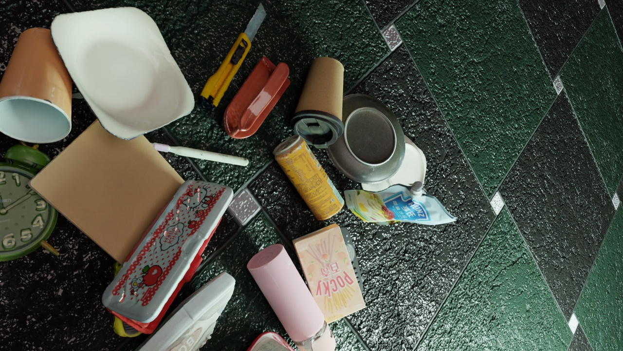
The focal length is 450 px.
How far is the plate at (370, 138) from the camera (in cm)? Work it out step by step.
Edges: (366, 94), (366, 183)
Physical size across the view: about 16.8 cm
Size in the image = 183 - 94 = 89 px
Distance = focal length * physical size / size in the image = 450 * 16.8 / 89 = 84.9 cm
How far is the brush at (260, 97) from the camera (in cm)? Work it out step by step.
Edges: (283, 62), (230, 137)
Physical size across the view: about 14.4 cm
Size in the image = sqrt((283 - 230)^2 + (137 - 62)^2) = 92 px
Distance = focal length * physical size / size in the image = 450 * 14.4 / 92 = 70.4 cm
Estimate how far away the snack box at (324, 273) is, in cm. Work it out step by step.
Edges: (315, 231), (344, 316)
Physical size across the view: about 15.6 cm
Size in the image = sqrt((344 - 315)^2 + (316 - 231)^2) = 90 px
Distance = focal length * physical size / size in the image = 450 * 15.6 / 90 = 78.0 cm
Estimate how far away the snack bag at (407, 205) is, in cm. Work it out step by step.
Edges: (344, 191), (456, 219)
Physical size across the view: about 20.2 cm
Size in the image = sqrt((456 - 344)^2 + (219 - 191)^2) = 115 px
Distance = focal length * physical size / size in the image = 450 * 20.2 / 115 = 79.0 cm
